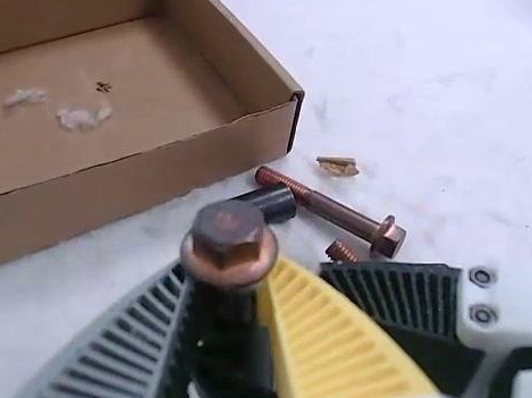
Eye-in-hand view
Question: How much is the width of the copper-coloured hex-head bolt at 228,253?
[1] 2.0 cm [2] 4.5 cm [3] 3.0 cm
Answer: [1]

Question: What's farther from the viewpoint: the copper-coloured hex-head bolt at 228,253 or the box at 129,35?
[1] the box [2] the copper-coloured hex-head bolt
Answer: [1]

